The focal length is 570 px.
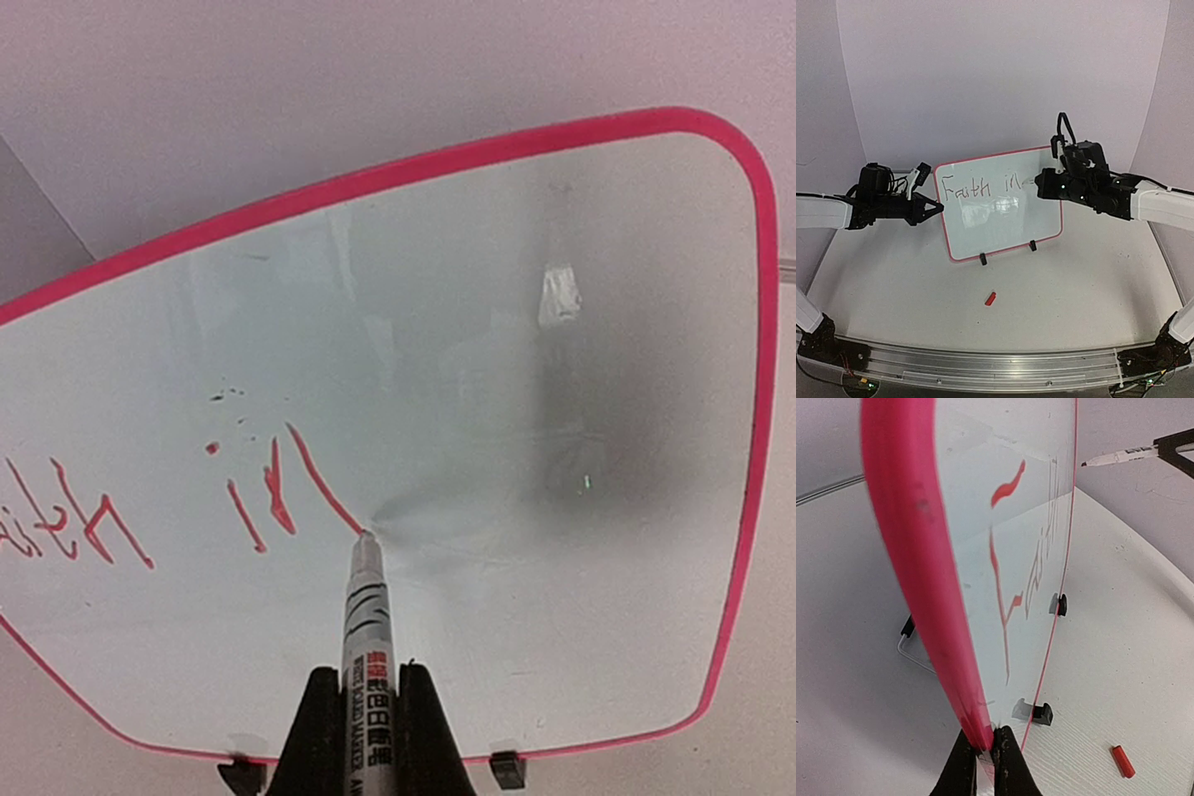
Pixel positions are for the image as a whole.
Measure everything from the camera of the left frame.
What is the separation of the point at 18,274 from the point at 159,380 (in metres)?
0.66

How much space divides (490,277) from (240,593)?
0.14 metres

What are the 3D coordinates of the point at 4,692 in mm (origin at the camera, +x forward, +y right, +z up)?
(363, -334, -254)

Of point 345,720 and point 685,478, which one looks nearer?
point 345,720

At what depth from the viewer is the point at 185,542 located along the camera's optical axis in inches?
7.33

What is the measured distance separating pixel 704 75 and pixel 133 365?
414 mm

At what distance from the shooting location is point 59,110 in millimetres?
514

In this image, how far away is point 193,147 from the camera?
1.737 feet

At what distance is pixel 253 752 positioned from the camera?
0.908 ft

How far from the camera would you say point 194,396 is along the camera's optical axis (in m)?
0.15

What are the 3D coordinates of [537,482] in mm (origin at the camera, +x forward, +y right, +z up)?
(160, 40, -24)

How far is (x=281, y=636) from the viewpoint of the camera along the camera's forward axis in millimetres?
209

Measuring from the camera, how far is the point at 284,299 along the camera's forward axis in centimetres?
13.8

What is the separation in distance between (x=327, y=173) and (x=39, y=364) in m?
0.42

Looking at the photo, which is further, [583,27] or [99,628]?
[583,27]

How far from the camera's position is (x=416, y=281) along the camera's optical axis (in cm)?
13.3
